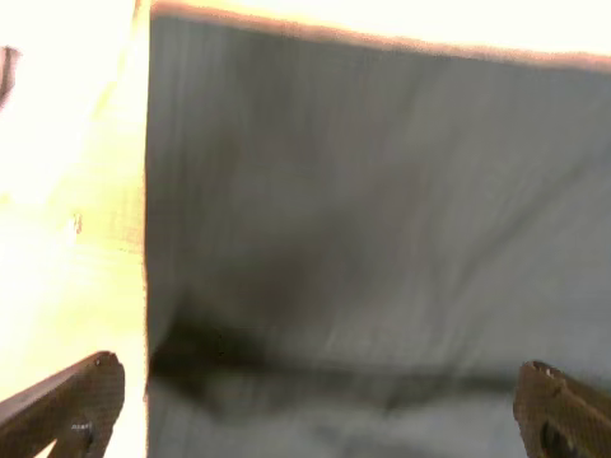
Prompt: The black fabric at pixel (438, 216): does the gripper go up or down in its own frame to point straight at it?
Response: down

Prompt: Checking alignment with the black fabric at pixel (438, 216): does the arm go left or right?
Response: right

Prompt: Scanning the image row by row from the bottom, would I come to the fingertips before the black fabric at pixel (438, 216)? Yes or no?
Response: yes

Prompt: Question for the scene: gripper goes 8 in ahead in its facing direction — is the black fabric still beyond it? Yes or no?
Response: no

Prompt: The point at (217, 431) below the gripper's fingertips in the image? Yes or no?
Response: yes

